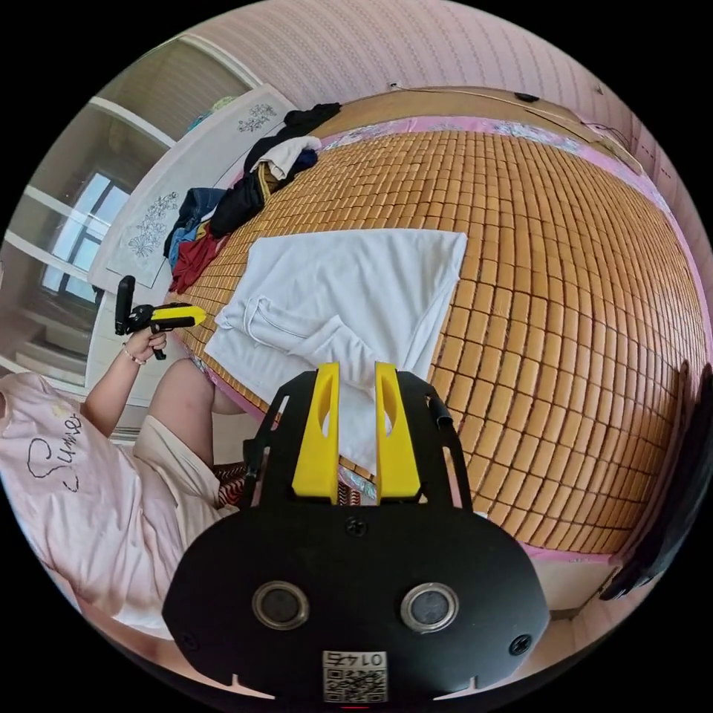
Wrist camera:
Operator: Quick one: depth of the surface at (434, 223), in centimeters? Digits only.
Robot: 28
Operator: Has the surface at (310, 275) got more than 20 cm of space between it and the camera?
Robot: yes
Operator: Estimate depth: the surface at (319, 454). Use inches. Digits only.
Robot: 3
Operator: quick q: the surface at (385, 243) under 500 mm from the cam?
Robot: yes
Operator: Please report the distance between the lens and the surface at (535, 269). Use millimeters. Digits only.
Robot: 204
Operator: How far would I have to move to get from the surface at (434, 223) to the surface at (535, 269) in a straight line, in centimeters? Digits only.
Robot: 17
